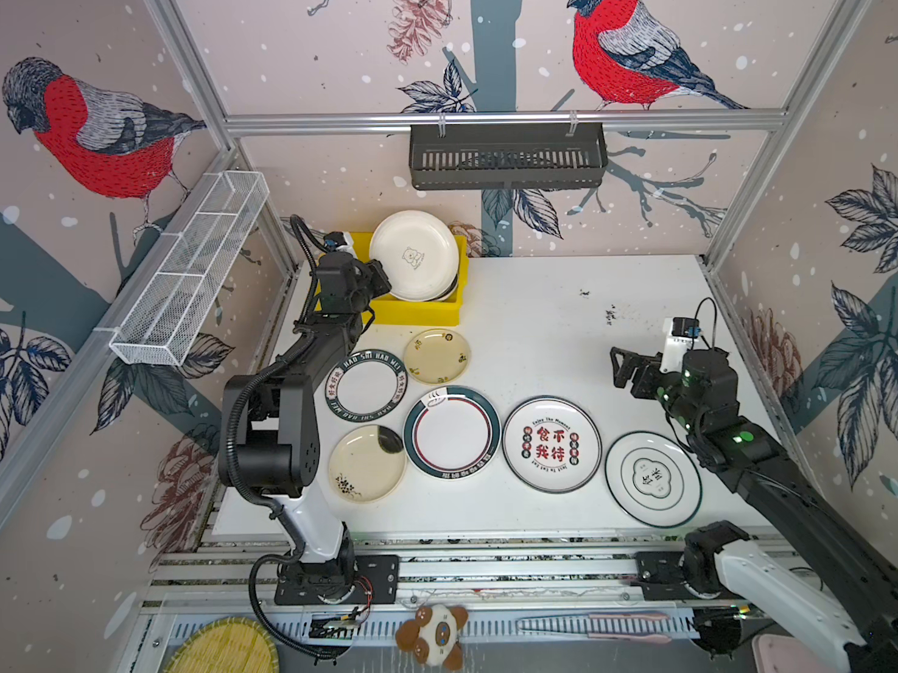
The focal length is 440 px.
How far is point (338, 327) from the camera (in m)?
0.681
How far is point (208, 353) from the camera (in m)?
0.931
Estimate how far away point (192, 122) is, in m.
0.896
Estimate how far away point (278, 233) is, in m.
1.199
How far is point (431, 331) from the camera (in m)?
1.076
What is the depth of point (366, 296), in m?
0.827
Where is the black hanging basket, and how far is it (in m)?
(509, 156), 1.086 m
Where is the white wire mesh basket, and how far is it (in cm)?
(198, 254), 82.7 cm
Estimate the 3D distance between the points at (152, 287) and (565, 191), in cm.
89.6
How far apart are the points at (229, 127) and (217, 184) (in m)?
0.144
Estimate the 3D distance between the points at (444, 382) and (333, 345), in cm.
38.2
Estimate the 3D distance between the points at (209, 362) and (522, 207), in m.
0.819
